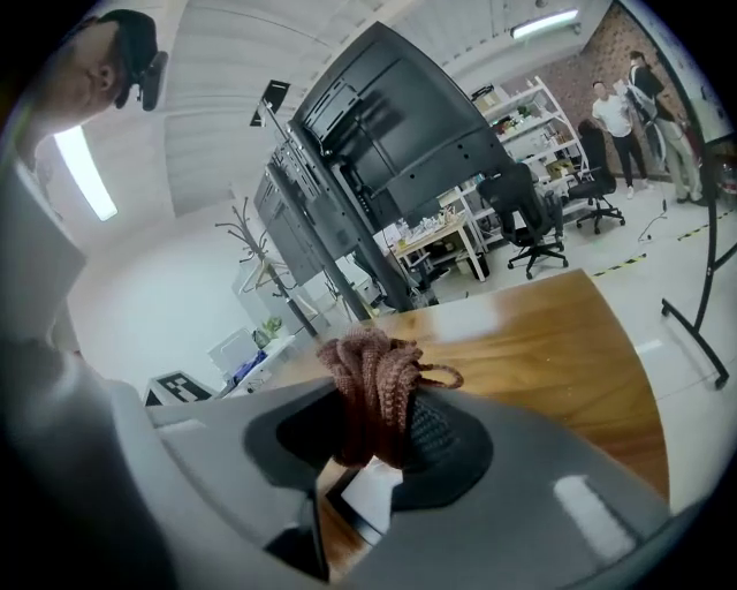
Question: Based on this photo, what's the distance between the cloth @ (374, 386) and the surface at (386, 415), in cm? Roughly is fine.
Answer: 2 cm.

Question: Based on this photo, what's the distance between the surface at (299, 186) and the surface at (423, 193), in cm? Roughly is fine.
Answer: 47 cm.

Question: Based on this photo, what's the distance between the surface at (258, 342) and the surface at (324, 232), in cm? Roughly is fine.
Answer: 134 cm.

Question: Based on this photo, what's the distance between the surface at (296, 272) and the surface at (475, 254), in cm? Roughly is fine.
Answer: 198 cm.

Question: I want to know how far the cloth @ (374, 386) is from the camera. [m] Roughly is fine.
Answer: 0.09 m.

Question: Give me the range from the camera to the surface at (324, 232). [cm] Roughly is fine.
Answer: 70 cm.

